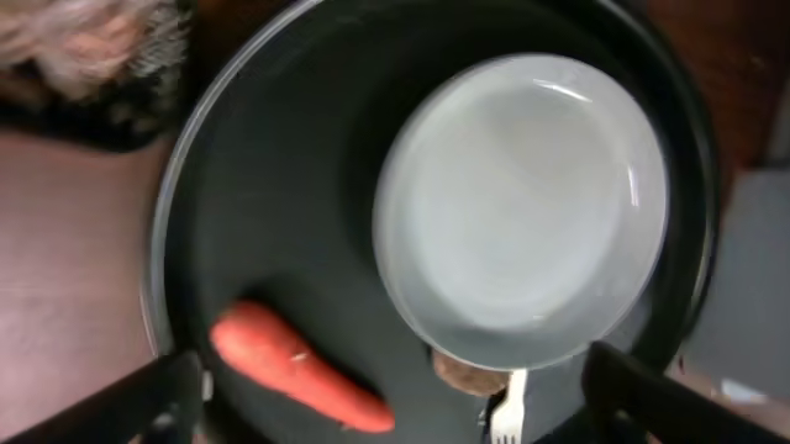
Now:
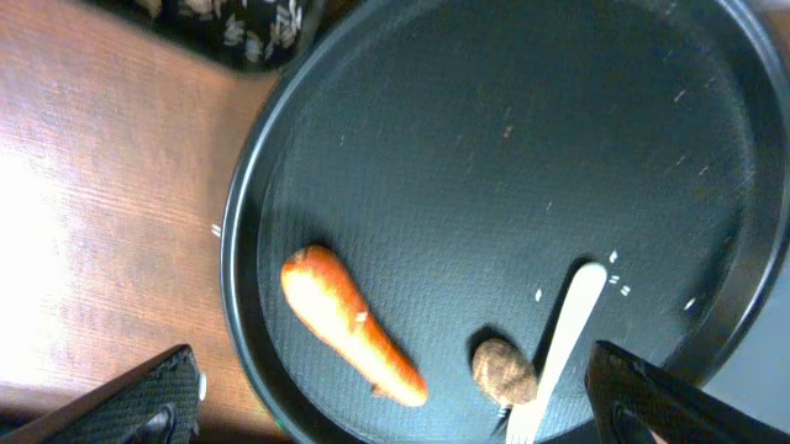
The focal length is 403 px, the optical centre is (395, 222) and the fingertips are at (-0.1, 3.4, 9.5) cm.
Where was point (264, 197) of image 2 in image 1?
[182, 260]
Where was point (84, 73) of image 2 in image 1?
out of view
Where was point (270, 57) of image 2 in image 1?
[155, 128]
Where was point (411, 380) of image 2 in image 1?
[371, 408]
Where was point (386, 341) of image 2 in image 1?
[336, 374]
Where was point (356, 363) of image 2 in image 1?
[309, 402]
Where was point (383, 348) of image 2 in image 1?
[330, 382]
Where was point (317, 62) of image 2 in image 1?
[195, 124]
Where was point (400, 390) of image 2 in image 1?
[362, 420]
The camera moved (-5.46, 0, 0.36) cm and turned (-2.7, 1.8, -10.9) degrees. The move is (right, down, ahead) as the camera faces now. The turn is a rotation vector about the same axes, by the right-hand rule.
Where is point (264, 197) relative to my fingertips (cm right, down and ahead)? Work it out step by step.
Match in image 1: (182, 260)
Lens distortion: small
Corrected for the turn = (182, 260) rotated by (2.7, -1.8, 10.9) degrees = (164, 199)
Parallax in x = 164 - 264 = -100 px
Pixels from centre = 164 - 395 = -231 px
Depth = (focal length * move right - pixels from centre * move ahead) / parallax = (403 * (-5.46) - (-231) * 0.36) / (-100) = (-2200.38 - (-83.16)) / (-100) = -2117.22 / (-100) = 21.2 cm
Right of the camera = (x - centre x) * depth / focal length = (264 - 395) * 21.2 / 403 = -6.9 cm
Down from the camera = (y - centre y) * depth / focal length = (197 - 222) * 21.2 / 403 = -1.3 cm
From the fingertips = (right, down, depth) - fingertips = (-6.9, -1.3, 21.2) - (-0.1, 3.4, 9.5) = (-6.8, -4.7, 11.7) cm
Would closing now pinch that exact spot? no
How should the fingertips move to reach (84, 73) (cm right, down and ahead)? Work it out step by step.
Match in image 1: out of view, so can't triangulate
Estimated depth ~ 18.2 cm
Right of the camera ~ -14.3 cm
Down from the camera ~ -6.9 cm
From the fingertips = (right, down, depth) - fingertips = (-14.3, -6.9, 18.2) - (-0.1, 3.4, 9.5) = (-14.2, -10.3, 8.7) cm
Would closing now pinch that exact spot? no
